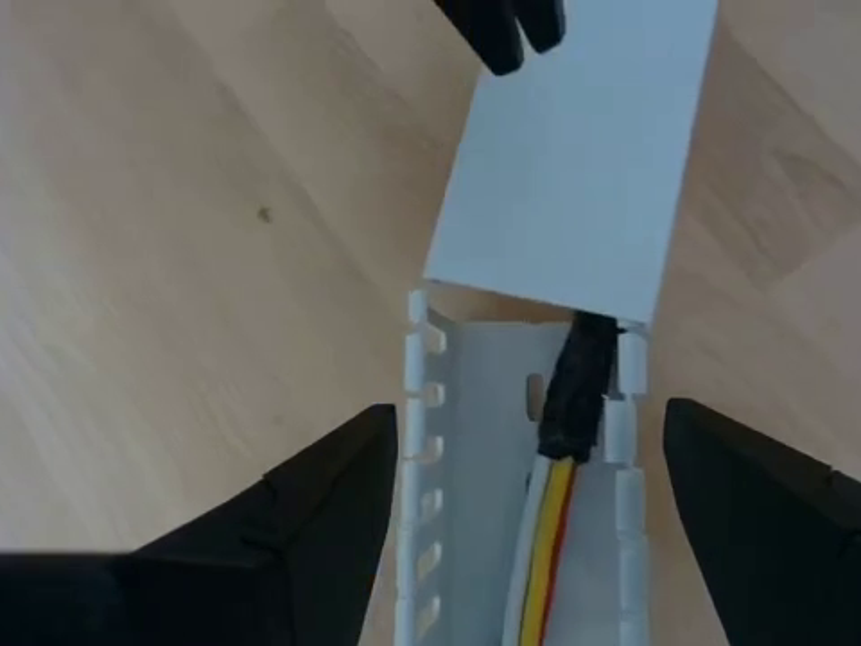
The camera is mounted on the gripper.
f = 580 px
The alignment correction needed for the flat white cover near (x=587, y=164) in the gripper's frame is 1.4 cm to the right and 4.6 cm up.
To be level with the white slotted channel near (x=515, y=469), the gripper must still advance 4.2 cm.
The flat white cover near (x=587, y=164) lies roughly 5.9 cm from the fingertips.
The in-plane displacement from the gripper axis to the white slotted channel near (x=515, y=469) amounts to 0.1 cm to the right and 3.7 cm down.
